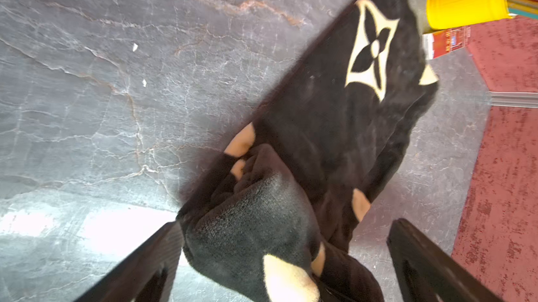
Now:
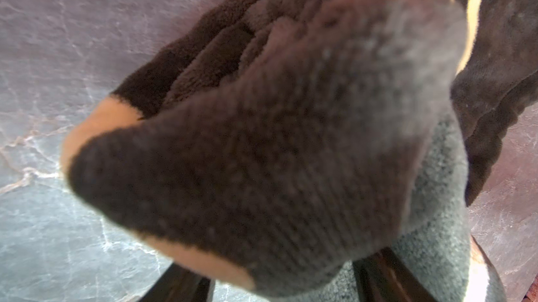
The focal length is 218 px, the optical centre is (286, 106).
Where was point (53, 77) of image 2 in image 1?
[173, 121]
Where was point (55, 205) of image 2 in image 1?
[148, 189]
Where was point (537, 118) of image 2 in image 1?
[410, 176]
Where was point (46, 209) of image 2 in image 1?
[142, 191]
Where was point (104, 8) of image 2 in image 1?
[203, 94]
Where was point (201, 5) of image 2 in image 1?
[241, 97]
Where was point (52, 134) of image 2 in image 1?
[162, 149]
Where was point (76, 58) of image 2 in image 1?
[185, 114]
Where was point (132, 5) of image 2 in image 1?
[214, 94]
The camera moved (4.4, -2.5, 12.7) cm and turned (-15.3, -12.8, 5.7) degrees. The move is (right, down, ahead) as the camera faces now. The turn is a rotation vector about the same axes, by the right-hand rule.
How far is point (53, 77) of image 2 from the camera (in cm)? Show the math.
In image 1: (173, 121)
Lens distortion: small
Corrected for the turn = (173, 121) rotated by (15.3, 12.8, -5.7) degrees = (228, 71)
Disparity in x = 228 - 53 = 175 px
Pixels from centre = 228 - 286 = -58 px
Depth = (focal length * move right - pixels from centre * move ahead) / disparity = (218 * 4.4 - (-58) * 12.7) / 175 = (959.2 - (-736.6)) / 175 = 1695.8 / 175 = 9.7 cm
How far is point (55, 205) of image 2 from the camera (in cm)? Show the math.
In image 1: (148, 189)
Lens distortion: small, but non-square pixels can throw off triangulation
Estimated depth ~ 11.1 cm
